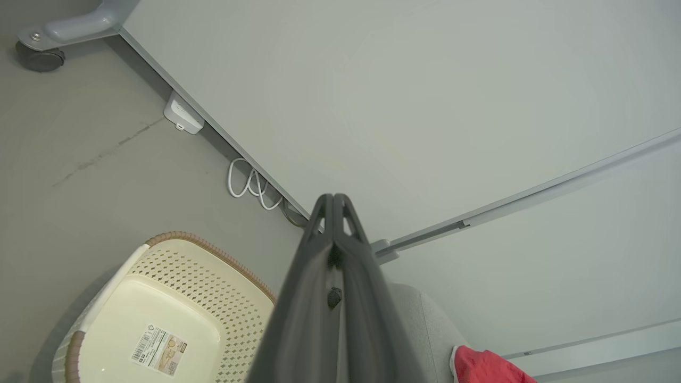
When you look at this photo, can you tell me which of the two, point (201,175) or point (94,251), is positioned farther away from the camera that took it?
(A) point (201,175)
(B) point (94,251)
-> (A) point (201,175)
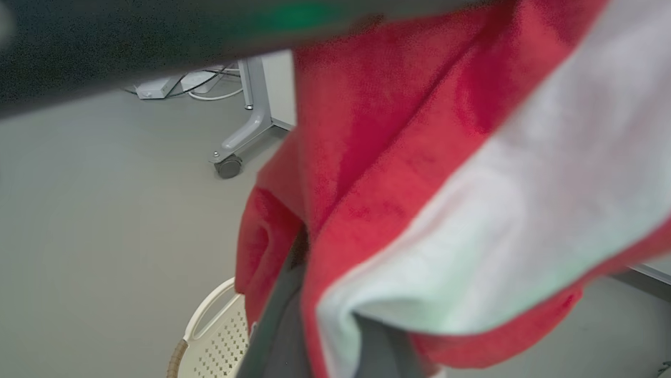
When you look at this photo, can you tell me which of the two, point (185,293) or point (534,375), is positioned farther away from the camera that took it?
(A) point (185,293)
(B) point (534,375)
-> (A) point (185,293)
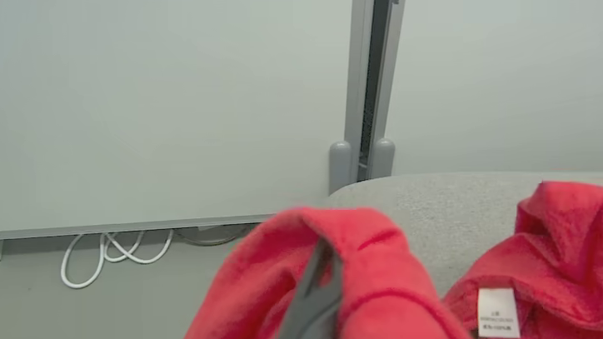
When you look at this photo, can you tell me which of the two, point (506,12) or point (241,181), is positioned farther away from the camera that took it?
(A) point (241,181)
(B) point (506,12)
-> (A) point (241,181)
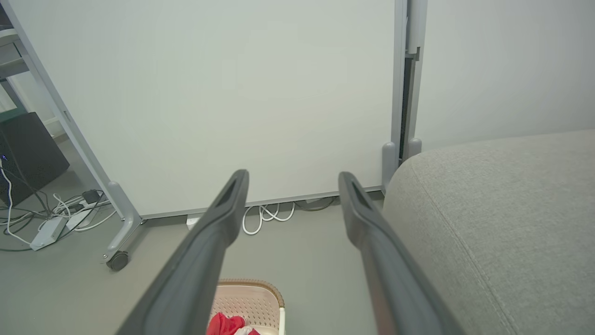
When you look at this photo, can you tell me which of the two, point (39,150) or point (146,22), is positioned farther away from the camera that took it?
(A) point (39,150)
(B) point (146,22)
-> (A) point (39,150)
